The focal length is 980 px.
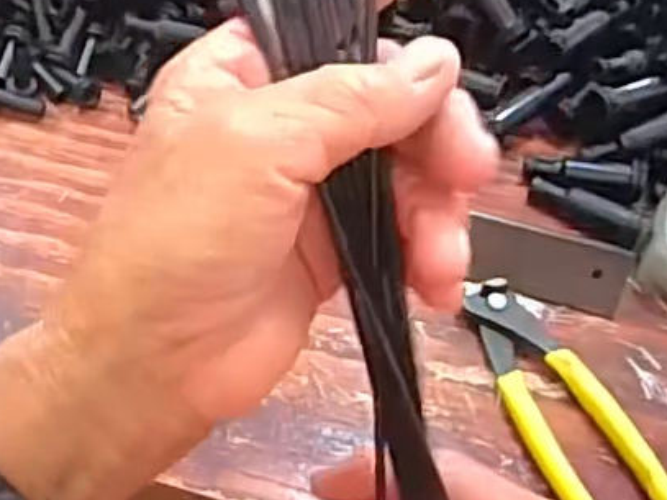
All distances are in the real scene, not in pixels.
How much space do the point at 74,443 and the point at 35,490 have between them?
1.6 centimetres

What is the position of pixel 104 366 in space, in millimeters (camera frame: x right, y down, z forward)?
(-54, 28, 226)

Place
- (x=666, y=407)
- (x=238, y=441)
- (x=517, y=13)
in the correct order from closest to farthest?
(x=238, y=441) → (x=666, y=407) → (x=517, y=13)

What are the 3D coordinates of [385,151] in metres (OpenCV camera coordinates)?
(0.013, -0.026, 0.270)

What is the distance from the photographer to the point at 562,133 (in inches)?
23.99

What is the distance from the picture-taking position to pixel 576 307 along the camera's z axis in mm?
545

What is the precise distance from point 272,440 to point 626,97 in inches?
11.25

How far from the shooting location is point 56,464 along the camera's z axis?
0.771 feet

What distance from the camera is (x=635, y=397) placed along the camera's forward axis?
521 millimetres

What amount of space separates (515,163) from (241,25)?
0.362 meters

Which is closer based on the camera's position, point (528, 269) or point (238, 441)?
point (238, 441)

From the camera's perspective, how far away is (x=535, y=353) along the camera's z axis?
51.6cm

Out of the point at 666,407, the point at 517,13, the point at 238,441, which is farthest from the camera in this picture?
the point at 517,13

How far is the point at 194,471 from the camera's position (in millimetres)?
454

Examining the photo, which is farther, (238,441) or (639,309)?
(639,309)

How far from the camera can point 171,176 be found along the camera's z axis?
226 millimetres

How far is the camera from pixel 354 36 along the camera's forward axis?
26.4 cm

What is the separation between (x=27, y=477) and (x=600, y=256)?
1.258ft

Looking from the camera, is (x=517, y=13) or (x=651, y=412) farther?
(x=517, y=13)

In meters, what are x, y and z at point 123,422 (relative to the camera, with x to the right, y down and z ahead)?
(-0.051, 0.042, 0.231)

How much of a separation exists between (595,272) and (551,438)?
10.6 cm

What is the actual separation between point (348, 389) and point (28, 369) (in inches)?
11.06

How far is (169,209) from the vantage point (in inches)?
8.78
